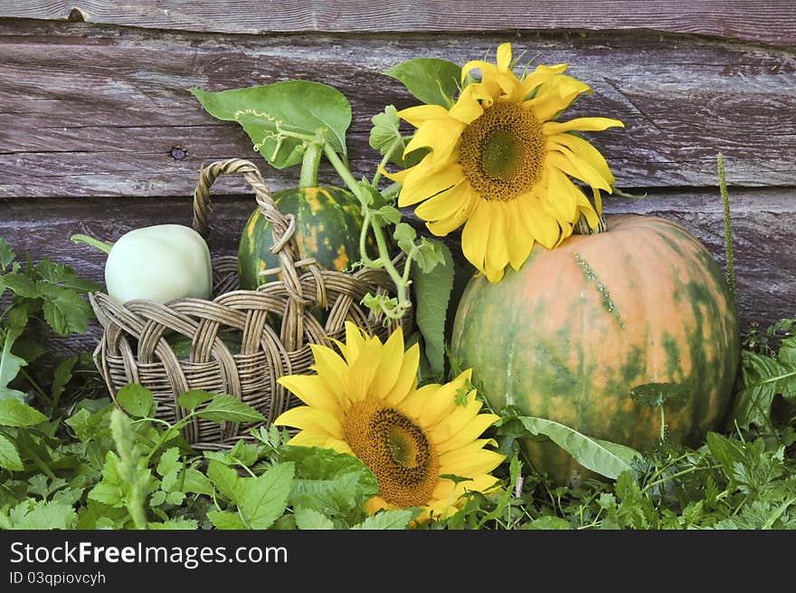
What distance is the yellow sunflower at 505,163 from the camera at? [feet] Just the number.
4.2

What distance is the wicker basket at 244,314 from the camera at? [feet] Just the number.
4.0

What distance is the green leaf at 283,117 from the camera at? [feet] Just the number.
4.6

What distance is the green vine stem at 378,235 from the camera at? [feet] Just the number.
4.2

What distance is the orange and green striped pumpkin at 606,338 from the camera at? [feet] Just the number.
4.0

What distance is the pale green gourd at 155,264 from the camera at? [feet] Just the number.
4.1

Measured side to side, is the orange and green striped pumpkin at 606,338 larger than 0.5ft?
Yep.

